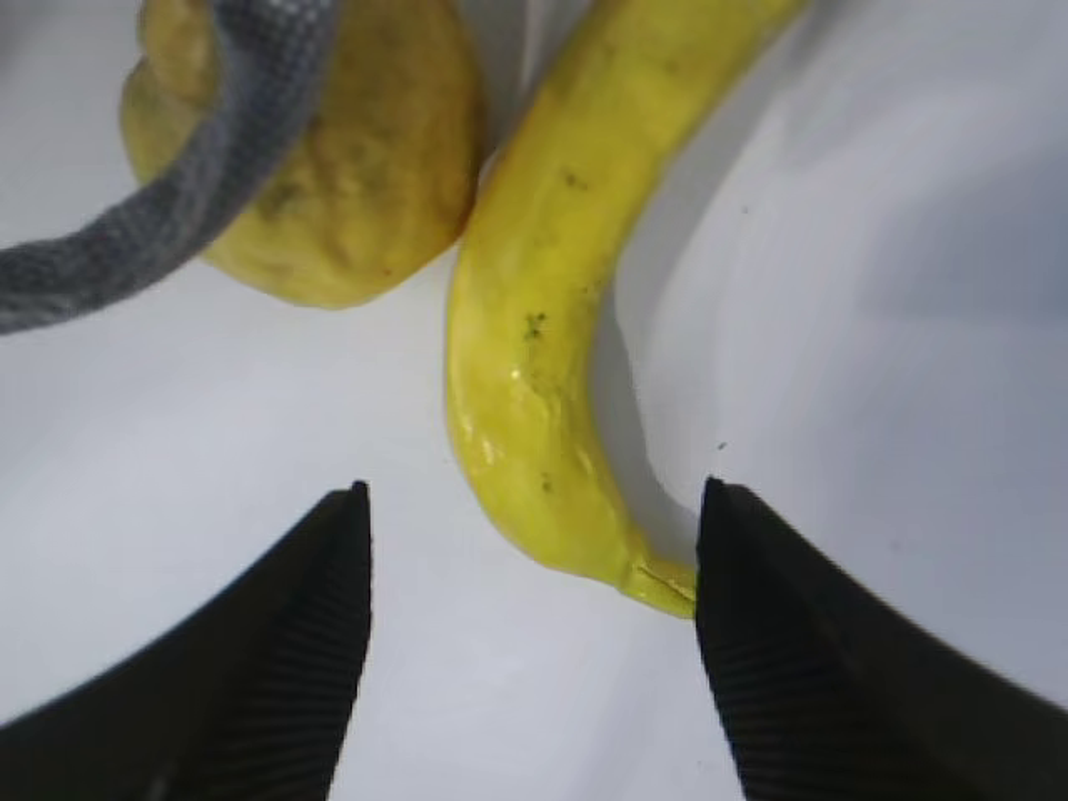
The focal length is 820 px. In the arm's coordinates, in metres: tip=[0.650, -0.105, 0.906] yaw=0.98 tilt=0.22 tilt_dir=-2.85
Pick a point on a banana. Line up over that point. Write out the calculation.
Banana: pixel (643, 67)
Going straight down, the gripper lands at: (567, 421)
Offset right in the image ≈ 0.013 m
Offset up in the image ≈ 0.069 m
Image right, in the arm's axes = (cos(yaw), sin(yaw)) = (cos(0.98), sin(0.98)) = (0.557, 0.830)
Image up, in the arm's axes = (-sin(yaw), cos(yaw)) = (-0.830, 0.557)
Move = offset right × image right + offset up × image up = 0.013 × (0.557, 0.830) + 0.069 × (-0.830, 0.557) = (-0.050, 0.049) m
Target = tip + move = (0.650, -0.105) + (-0.050, 0.049) = (0.600, -0.056) m
Distance to move = √((-0.050)² + 0.049²) = 0.070 m
Lined up before the move (within 0.02 m)? 0.070 ≥ 0.02, so no
